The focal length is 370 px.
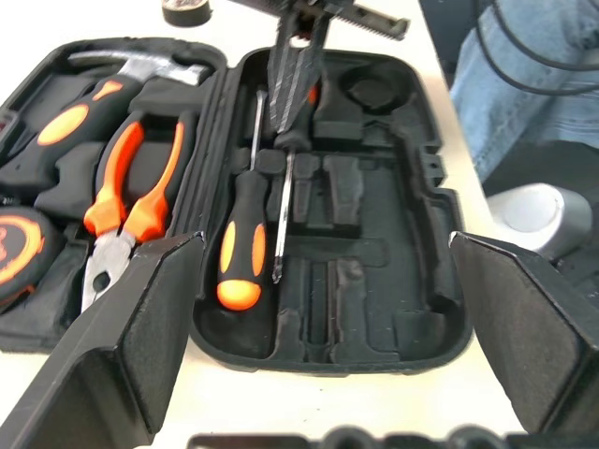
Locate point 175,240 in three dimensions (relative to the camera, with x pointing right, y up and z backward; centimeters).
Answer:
(-2.9, -0.4, -8.7)

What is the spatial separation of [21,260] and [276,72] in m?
0.172

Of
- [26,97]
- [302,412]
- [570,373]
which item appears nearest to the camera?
[570,373]

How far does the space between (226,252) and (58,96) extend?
17.9 centimetres

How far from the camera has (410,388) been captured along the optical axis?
18.2cm

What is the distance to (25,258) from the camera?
18.0 cm

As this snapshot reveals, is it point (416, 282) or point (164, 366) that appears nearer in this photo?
point (164, 366)

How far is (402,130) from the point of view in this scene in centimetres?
25.4

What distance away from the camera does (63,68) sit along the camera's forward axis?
0.908 ft

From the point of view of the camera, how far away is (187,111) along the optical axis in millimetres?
250

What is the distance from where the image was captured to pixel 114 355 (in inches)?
2.26

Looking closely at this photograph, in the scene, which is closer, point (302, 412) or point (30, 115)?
point (302, 412)

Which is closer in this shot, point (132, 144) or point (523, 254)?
point (523, 254)

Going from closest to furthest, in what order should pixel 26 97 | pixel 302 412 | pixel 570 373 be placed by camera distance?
pixel 570 373
pixel 302 412
pixel 26 97

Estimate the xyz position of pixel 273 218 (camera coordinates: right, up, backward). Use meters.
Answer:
(-0.015, 0.004, -0.211)

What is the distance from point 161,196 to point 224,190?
35 millimetres

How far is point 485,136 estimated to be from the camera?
0.704 metres

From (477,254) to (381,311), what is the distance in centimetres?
11.3

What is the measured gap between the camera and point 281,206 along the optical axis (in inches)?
8.47

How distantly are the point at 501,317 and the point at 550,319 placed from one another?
15 mm

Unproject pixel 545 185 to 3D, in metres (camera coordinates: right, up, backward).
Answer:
(0.256, 0.041, -0.387)

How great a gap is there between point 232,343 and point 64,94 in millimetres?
216

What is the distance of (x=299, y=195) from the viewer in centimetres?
22.0
